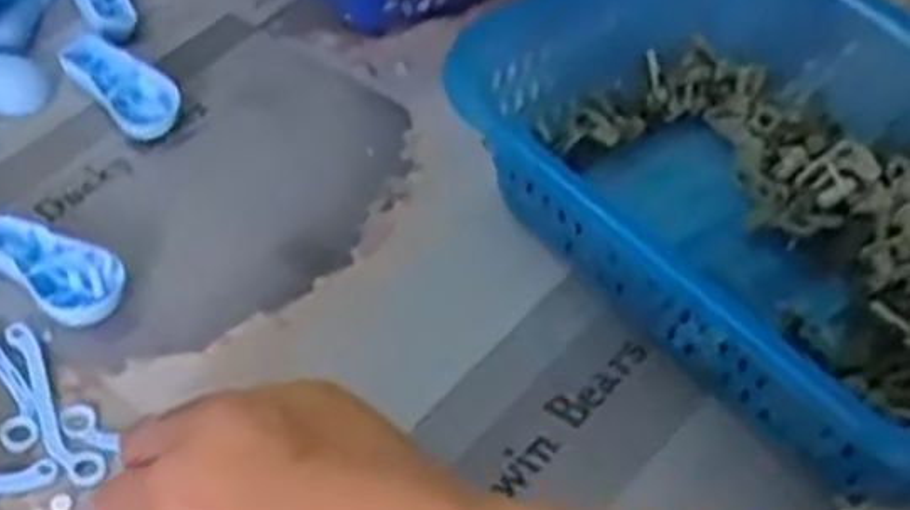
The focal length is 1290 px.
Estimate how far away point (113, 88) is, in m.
0.57
